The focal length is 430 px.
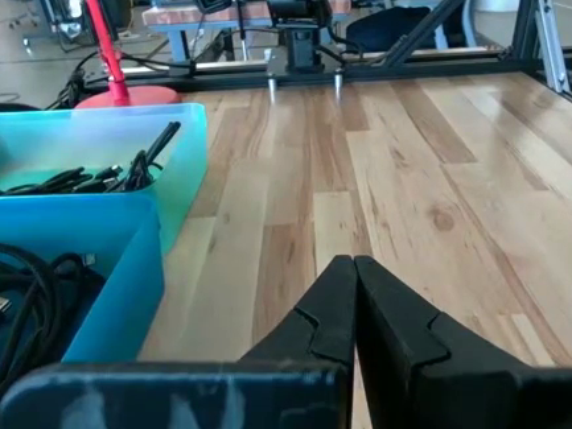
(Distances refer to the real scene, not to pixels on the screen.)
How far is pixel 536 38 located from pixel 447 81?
15.7cm

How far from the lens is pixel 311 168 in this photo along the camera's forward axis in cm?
46.3

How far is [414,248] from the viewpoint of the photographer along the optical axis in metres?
0.332

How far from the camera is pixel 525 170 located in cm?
41.6

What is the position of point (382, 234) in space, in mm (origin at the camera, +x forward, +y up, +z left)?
(353, -16, -81)

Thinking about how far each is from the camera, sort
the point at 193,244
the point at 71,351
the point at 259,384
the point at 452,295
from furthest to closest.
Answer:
the point at 193,244
the point at 452,295
the point at 71,351
the point at 259,384

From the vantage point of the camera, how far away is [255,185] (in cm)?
44.0

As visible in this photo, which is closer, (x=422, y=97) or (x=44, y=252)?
(x=44, y=252)

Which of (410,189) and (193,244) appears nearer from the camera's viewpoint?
(193,244)

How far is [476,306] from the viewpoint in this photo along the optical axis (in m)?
0.276

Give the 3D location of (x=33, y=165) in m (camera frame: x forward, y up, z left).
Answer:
(0.510, 0.056, 0.289)

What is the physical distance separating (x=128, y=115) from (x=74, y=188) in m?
0.100

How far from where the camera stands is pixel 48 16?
5238 mm

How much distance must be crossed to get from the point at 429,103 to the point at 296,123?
0.644 feet

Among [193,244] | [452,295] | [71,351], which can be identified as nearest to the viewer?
[71,351]

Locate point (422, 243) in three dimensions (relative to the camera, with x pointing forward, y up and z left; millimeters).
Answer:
(338, -23, -110)

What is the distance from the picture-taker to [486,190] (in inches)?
15.44

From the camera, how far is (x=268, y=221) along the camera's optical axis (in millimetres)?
384

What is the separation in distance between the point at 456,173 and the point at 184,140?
0.267m

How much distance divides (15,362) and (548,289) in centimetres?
33.1

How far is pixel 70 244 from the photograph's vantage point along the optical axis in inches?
12.66

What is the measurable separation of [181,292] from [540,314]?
0.808 ft

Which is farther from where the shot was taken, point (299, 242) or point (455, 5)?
point (455, 5)
